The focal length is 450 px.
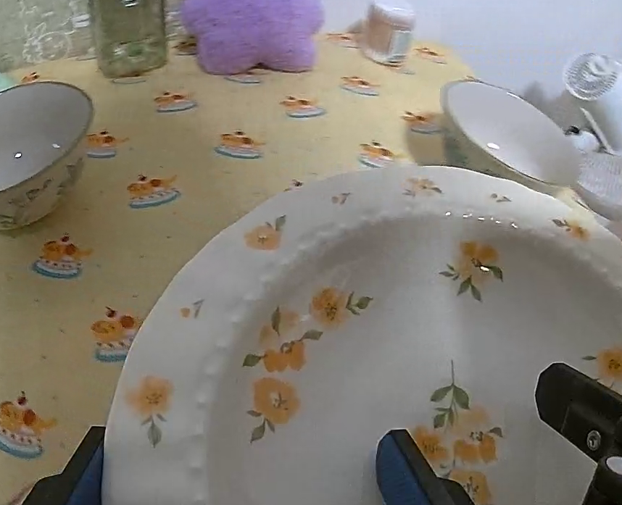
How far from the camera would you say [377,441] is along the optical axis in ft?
0.40

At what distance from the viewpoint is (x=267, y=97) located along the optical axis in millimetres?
397

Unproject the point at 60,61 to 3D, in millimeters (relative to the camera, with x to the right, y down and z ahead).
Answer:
(-268, -227, 412)

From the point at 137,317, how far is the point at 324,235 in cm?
15.4

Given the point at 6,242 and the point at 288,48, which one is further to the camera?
the point at 288,48

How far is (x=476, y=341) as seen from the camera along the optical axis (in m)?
0.14

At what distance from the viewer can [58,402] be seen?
20.2 cm

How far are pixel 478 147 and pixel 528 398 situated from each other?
0.20m

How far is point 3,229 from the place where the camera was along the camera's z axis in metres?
0.24

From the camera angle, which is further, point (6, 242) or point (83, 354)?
point (6, 242)

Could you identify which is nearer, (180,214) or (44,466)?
(44,466)

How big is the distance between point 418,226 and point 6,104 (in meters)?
0.30

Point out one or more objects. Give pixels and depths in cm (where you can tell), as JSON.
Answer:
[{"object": "glass jar", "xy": [127, 6]}, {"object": "yellow tablecloth", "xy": [214, 114], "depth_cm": 37.1}]

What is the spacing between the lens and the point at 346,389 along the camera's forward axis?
12.9 centimetres

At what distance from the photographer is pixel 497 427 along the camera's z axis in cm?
12.9

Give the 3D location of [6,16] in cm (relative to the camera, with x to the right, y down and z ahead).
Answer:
(-31.6, -27.9, 35.6)

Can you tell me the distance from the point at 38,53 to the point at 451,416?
53.4 cm

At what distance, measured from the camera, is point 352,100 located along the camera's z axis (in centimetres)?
41.6
